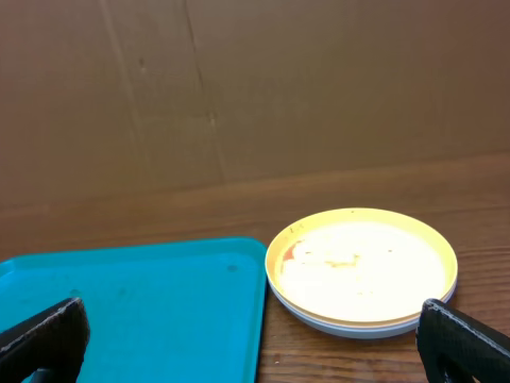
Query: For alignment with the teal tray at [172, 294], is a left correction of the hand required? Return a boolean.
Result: true
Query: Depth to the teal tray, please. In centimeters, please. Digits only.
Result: 39.3
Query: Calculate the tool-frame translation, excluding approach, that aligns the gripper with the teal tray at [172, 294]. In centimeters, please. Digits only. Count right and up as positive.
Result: (-9.1, -20.0)
